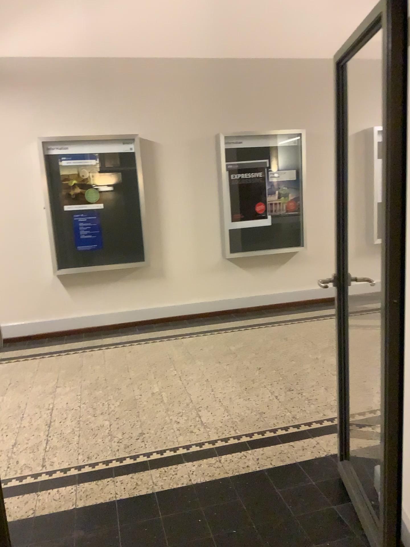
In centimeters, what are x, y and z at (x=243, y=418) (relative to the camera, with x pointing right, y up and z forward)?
(26, -101, 305)

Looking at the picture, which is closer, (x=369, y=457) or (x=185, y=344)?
(x=369, y=457)

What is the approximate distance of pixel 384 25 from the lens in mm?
1487

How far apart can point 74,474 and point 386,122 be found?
7.65 feet

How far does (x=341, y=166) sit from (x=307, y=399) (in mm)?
1838

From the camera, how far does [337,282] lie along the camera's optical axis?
226 cm

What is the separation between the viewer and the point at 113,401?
11.2ft

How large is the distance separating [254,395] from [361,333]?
3.06 feet

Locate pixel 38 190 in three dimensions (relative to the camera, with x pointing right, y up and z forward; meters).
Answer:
(-1.80, 0.84, 4.93)

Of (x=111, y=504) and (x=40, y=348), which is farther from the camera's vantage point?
(x=40, y=348)

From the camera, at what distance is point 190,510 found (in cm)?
219

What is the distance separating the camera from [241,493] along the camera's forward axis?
230 centimetres

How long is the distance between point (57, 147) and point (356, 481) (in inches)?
171

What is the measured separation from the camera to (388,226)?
149 cm

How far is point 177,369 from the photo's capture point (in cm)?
399

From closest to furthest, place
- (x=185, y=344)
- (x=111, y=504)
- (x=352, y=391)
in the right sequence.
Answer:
(x=111, y=504) < (x=352, y=391) < (x=185, y=344)

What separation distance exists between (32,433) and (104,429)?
18.8 inches

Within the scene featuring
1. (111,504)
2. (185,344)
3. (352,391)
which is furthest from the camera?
(185,344)

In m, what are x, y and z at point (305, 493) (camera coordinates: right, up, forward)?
(0.50, -1.12, 2.26)

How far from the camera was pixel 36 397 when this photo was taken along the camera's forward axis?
139 inches

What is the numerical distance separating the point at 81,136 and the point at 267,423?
3.63 m

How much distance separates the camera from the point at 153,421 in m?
3.07

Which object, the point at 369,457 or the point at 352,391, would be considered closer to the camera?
the point at 369,457
